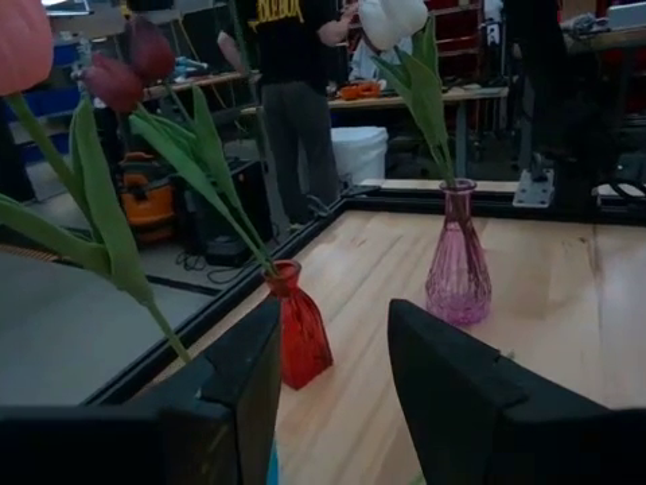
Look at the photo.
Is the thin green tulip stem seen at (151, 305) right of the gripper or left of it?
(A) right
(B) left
(B) left
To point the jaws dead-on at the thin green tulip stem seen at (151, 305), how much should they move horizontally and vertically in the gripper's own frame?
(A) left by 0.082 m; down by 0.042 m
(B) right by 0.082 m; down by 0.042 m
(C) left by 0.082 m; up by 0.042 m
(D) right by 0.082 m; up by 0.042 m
(A) left by 0.082 m; down by 0.042 m
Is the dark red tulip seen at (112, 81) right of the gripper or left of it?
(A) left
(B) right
(A) left
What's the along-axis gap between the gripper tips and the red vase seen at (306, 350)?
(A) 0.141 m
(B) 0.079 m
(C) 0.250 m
(C) 0.250 m
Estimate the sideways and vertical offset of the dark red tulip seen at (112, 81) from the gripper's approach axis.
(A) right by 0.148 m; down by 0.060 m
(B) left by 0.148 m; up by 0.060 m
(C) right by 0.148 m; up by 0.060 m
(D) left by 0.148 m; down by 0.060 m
(B) left by 0.148 m; up by 0.060 m
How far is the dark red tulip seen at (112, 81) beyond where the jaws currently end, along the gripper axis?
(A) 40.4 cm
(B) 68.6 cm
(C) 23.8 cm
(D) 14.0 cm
(C) 23.8 cm
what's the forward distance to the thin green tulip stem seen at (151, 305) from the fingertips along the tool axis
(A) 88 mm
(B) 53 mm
(A) 88 mm
